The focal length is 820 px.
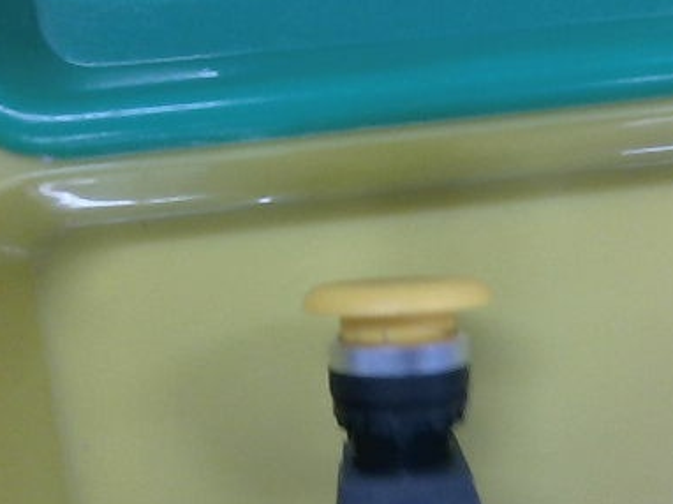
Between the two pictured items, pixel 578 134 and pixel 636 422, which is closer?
pixel 578 134

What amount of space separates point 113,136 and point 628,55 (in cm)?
10.9

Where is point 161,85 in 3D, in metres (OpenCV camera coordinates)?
(-0.036, -0.034, 0.173)

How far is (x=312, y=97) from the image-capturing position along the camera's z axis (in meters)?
0.17

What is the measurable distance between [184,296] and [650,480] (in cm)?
13.2

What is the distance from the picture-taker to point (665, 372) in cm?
21.1

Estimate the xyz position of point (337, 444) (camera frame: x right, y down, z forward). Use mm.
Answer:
(0, 49, 207)

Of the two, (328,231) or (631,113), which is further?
(328,231)

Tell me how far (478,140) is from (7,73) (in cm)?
9.9

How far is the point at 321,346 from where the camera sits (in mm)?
204

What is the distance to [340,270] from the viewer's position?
0.20 metres

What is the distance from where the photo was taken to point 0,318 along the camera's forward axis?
0.610 ft

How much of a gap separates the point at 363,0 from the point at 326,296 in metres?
0.07

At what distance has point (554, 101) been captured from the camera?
17.3 centimetres

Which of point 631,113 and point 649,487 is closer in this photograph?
point 631,113

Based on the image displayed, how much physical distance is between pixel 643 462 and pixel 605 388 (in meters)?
0.02

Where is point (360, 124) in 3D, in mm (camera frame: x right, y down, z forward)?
(5, -26, 170)

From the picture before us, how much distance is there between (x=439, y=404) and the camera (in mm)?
166

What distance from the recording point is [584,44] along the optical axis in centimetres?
17.9

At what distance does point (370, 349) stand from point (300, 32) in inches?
2.95

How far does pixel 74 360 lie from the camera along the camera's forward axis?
7.92 inches
